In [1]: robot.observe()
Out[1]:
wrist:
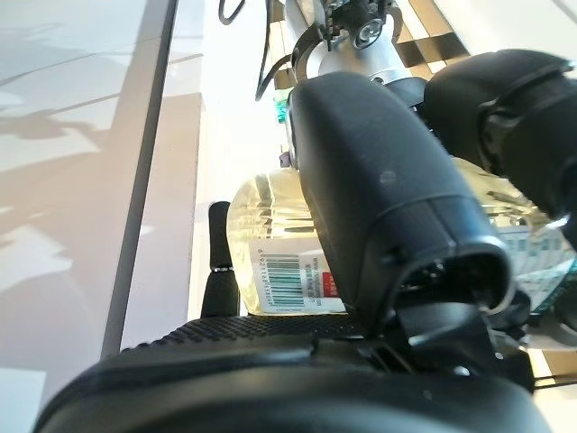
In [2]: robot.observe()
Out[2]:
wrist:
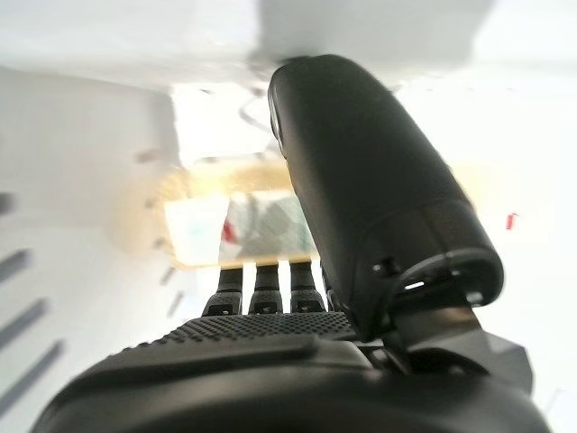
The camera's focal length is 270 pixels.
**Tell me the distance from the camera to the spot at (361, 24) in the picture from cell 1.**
Somewhere near 13.7cm.

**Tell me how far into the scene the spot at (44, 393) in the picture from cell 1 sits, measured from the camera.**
I'd say 19.7cm.

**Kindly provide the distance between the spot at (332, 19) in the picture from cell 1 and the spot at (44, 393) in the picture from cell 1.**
Looks like 31.4cm.

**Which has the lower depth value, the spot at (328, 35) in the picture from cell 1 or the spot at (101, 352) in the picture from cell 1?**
The closer one is the spot at (328, 35) in the picture from cell 1.

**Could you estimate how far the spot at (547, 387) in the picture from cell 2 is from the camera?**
Somewhere near 24.9cm.

